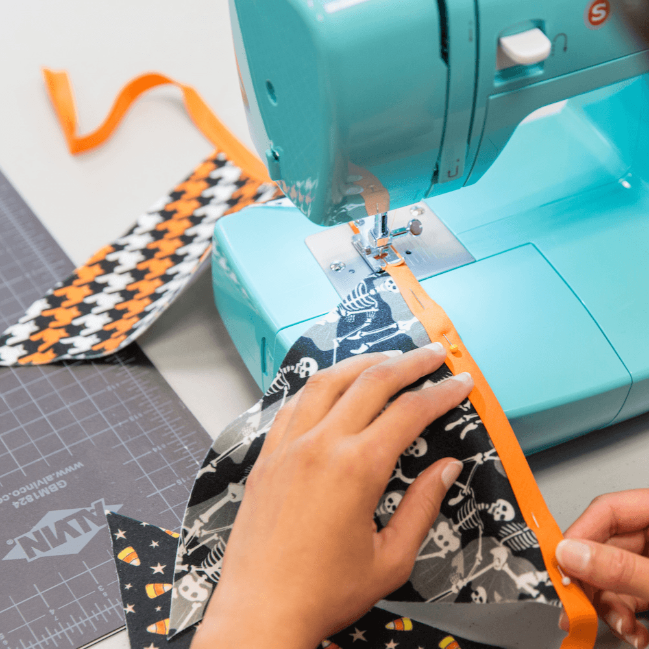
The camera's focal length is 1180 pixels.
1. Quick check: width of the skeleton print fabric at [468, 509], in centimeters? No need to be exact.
~18 centimeters.
